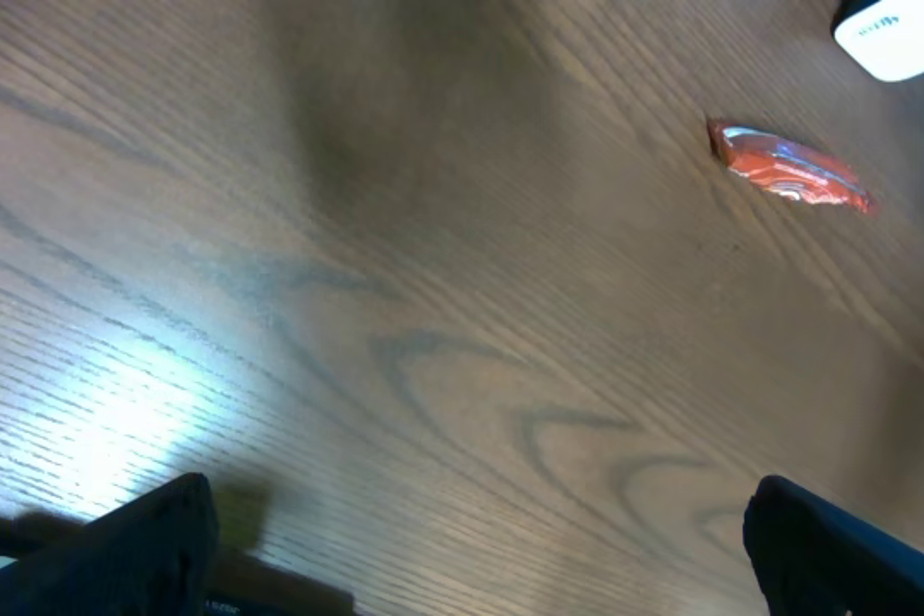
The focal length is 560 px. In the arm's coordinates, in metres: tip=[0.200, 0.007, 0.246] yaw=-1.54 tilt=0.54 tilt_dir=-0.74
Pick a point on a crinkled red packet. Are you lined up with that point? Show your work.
Crinkled red packet: at (801, 173)
Spot straight below the gripper: (310, 332)
Error right in the picture ~ 0.370 m
Error up in the picture ~ 0.119 m
Picture right, in the arm's axes = (cos(yaw), sin(yaw)) = (cos(-1.54), sin(-1.54)) = (0.031, -1.000)
Picture up, in the arm's axes = (-sin(yaw), cos(yaw)) = (1.000, 0.031)
Move = error right * picture right + error up * picture up = 0.370 * (0.031, -1.000) + 0.119 * (1.000, 0.031) = (0.130, -0.366) m
Goal = tip + move = (0.200, 0.007) + (0.130, -0.366) = (0.330, -0.359) m
Length of the move = sqrt(0.130**2 + (-0.366)**2) = 0.388 m
Lined up (within 0.02 m)? 0.388 >= 0.02, so no
